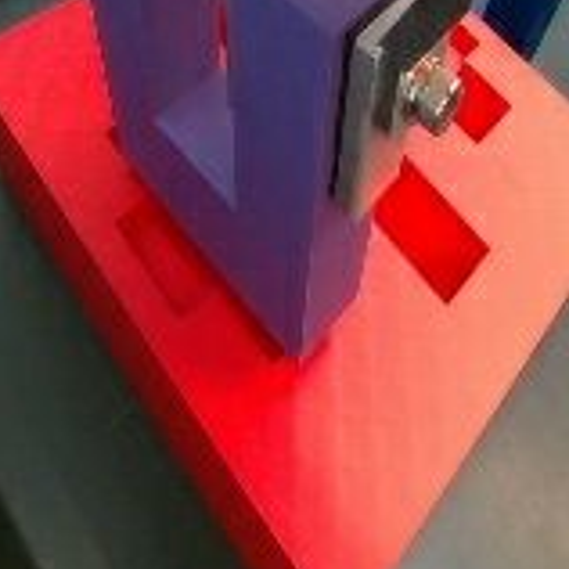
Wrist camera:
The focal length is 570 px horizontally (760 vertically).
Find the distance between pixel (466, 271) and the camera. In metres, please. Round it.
About 0.26 m.
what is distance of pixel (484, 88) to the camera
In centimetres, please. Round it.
About 29 cm.
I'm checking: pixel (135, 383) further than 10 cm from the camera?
Yes.
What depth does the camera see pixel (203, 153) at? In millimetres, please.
About 180 mm.
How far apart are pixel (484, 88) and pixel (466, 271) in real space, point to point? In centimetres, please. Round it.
About 8 cm.
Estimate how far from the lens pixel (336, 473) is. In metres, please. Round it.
About 0.19 m.
